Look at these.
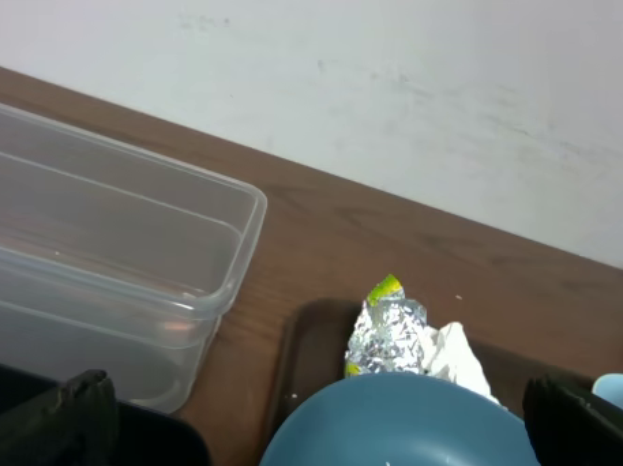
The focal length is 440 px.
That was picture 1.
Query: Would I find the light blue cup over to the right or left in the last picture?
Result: right
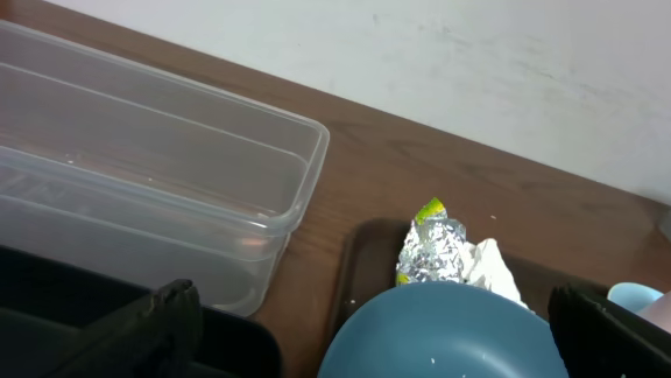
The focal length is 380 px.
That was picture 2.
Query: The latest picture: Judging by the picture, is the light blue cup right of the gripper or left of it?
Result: right
